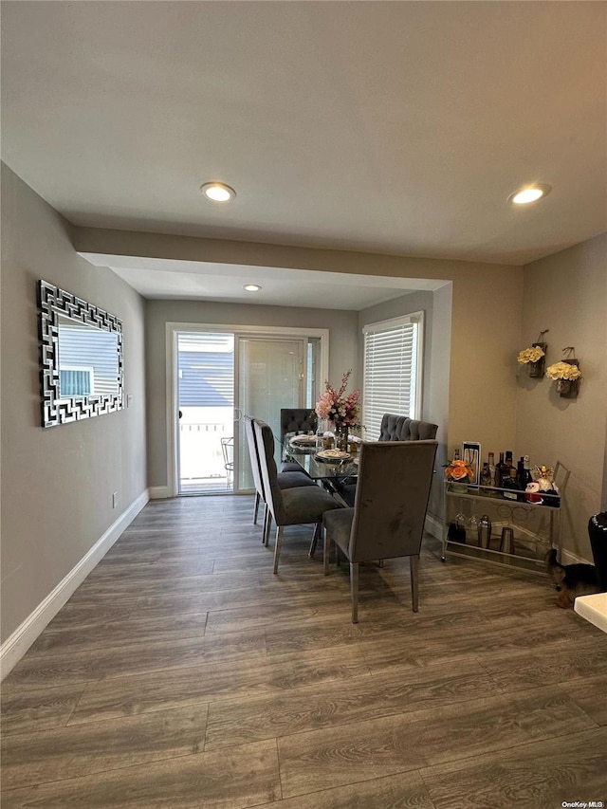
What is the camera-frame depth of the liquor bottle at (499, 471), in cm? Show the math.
Edges: (501, 452), (496, 487)
True span across the view: about 28.0 cm
Span in the image = sqrt((501 - 496)^2 + (487 - 452)^2) = 35 px
Focal length: about 340 px
Depth = focal length * true span / span in the image = 340 * 28.0 / 35 = 272.0 cm
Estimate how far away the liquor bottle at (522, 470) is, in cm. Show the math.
Edges: (521, 456), (522, 487)
True span across the view: about 23.9 cm
Span in the image = sqrt((522 - 521)^2 + (487 - 456)^2) = 31 px
Depth = focal length * true span / span in the image = 340 * 23.9 / 31 = 262.1 cm
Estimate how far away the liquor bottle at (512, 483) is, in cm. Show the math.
Edges: (510, 467), (513, 500)
True span across the view: about 24.9 cm
Span in the image = sqrt((513 - 510)^2 + (500 - 467)^2) = 33 px
Depth = focal length * true span / span in the image = 340 * 24.9 / 33 = 256.5 cm
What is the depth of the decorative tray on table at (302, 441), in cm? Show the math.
Edges: (289, 440), (315, 443)
True span across the view: about 27.4 cm
Span in the image = sqrt((315 - 289)^2 + (443 - 440)^2) = 26 px
Depth = focal length * true span / span in the image = 340 * 27.4 / 26 = 358.3 cm
